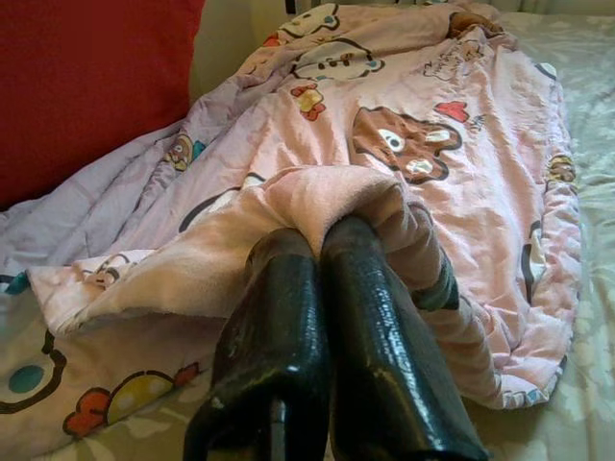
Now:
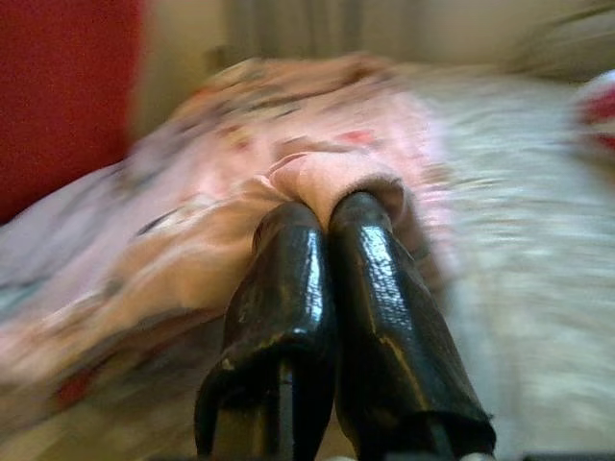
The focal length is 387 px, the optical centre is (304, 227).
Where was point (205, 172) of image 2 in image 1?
[268, 143]
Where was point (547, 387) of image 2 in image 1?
out of view
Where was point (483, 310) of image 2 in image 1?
out of view
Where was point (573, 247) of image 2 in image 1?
out of view
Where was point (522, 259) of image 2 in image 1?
out of view
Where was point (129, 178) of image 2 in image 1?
[184, 144]
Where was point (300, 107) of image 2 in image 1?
[381, 66]
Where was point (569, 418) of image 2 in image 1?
out of view
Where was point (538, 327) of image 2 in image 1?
out of view
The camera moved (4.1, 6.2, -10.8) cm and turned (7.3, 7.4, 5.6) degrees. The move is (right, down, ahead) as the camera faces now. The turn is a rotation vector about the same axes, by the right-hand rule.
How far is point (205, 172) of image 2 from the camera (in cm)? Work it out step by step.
Same point in image 1: (268, 143)
Lens distortion: small
Corrected for the turn = (268, 143) rotated by (-7.3, -7.4, -5.6) degrees = (212, 199)
Shift in y = 199 - 172 = 27 px
Pixels from centre = 199 - 227 = -28 px
Depth = (focal length · move down - pixels from centre · move ahead) / shift = (387 · 6.2 - (-28) · (-10.8)) / 27 = (2399.4 - 302.4) / 27 = 2097 / 27 = 77.7 cm
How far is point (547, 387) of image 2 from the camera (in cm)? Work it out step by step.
Same point in image 1: out of view, so can't triangulate
Estimated depth ≈ 42.7 cm
